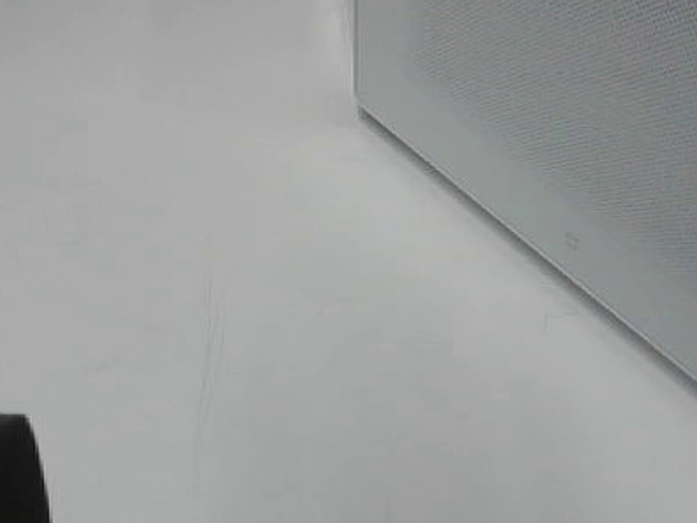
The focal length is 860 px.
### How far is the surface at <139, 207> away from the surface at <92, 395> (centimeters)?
12

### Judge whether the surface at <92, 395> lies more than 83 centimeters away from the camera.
Nope

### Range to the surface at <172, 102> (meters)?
0.56

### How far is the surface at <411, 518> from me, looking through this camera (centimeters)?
37

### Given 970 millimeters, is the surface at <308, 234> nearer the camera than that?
Yep

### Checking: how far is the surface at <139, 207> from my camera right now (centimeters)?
50

